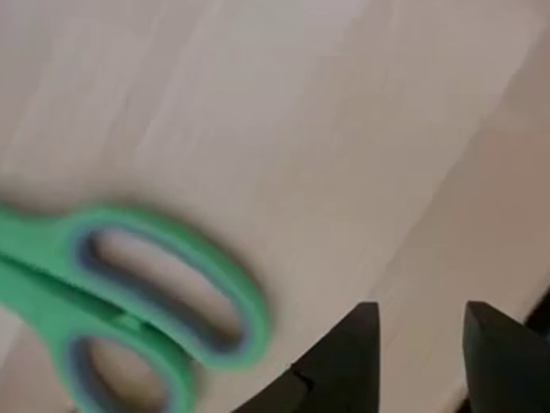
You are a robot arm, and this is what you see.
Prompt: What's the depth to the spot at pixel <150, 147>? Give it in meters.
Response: 0.175

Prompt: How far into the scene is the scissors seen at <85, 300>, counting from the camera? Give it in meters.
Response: 0.189

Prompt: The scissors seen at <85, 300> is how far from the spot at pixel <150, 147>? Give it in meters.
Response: 0.059

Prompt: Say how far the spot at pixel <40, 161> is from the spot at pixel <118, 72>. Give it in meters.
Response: 0.041

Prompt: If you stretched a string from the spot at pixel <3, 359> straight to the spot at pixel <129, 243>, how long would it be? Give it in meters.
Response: 0.070

